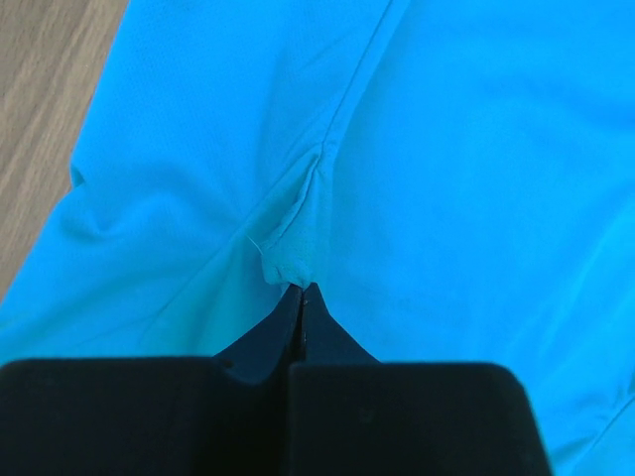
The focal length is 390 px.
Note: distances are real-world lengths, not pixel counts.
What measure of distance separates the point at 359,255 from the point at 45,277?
138mm

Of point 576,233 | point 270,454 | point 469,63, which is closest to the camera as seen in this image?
point 270,454

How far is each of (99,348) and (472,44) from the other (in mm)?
219

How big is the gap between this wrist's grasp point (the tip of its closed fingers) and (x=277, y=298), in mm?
37

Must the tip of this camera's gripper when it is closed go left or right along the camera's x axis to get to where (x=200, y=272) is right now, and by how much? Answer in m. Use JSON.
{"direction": "left", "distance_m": 0.048}

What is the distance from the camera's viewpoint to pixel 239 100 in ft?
0.541

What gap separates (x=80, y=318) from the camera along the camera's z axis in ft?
0.556

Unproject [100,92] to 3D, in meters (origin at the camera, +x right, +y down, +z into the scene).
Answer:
(-0.089, -0.061, 0.156)

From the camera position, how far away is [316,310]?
0.110m

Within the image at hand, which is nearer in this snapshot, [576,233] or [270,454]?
[270,454]

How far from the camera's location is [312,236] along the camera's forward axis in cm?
17.8

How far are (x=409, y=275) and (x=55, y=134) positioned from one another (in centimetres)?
17.0

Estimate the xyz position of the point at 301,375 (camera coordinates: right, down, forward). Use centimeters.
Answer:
(-0.2, 1.1, 3.3)

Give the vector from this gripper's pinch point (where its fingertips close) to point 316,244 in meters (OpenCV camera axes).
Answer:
(0.004, -0.016, 0.030)

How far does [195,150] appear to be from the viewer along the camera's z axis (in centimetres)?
16.5

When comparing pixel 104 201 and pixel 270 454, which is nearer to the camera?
pixel 270 454

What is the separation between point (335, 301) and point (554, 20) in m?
0.168

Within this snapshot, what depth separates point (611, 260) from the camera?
8.38 inches

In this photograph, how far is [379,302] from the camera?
0.641 ft

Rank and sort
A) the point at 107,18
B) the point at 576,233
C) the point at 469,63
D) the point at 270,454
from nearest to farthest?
the point at 270,454 < the point at 107,18 < the point at 469,63 < the point at 576,233

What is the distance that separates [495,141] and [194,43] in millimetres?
143

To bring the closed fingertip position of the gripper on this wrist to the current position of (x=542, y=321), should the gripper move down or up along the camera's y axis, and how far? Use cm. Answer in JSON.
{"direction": "down", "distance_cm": 2.7}

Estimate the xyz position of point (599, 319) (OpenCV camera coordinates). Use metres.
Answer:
(0.160, 0.044, 0.220)

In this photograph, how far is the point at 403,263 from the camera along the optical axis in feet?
0.634

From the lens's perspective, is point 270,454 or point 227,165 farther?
point 227,165

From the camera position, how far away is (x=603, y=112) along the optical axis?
7.62 inches

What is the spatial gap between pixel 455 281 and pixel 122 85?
0.178m
